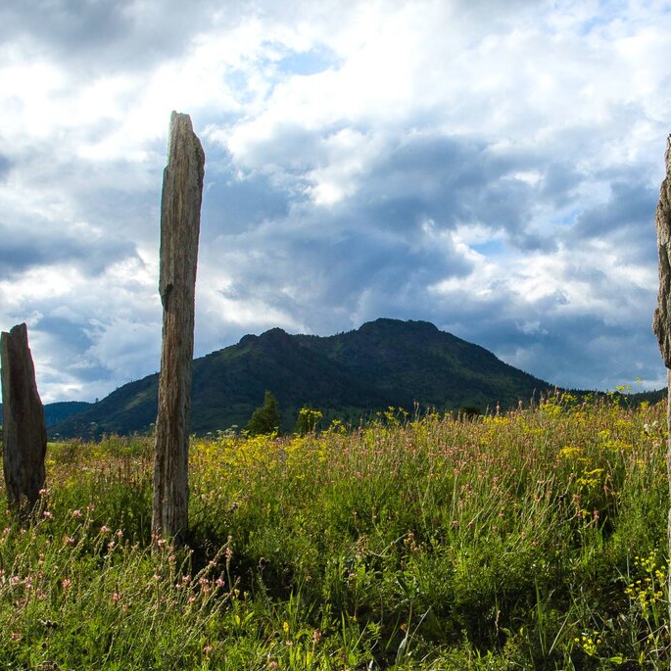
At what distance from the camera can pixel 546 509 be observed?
17.9 ft

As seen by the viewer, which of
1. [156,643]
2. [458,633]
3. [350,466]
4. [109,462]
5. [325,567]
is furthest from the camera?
[109,462]

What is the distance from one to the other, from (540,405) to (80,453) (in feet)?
43.2

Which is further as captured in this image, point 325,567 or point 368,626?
point 325,567

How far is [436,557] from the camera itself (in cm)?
508

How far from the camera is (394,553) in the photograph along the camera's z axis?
5.39 meters

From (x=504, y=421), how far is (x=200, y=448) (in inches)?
207

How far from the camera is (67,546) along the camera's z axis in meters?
6.08

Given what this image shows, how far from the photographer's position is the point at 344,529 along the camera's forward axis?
6067 mm

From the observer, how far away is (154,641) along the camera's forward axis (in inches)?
152

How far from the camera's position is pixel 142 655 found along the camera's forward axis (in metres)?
3.62

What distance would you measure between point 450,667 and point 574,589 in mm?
1254

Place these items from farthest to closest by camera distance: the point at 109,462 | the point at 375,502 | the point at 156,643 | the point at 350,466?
1. the point at 109,462
2. the point at 350,466
3. the point at 375,502
4. the point at 156,643

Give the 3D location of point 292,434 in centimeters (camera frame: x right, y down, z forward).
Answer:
(-83, 194, 1469)

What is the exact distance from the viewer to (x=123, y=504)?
23.3 feet

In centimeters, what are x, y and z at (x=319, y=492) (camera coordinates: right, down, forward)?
(-14, 145, 696)

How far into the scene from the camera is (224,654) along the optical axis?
385 centimetres

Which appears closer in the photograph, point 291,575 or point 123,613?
point 123,613

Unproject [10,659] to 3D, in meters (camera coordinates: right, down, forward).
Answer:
(-1.55, 1.55, 3.54)

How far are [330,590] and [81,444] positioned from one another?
668 inches

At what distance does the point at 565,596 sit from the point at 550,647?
72 centimetres

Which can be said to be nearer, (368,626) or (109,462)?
(368,626)

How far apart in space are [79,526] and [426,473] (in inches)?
125
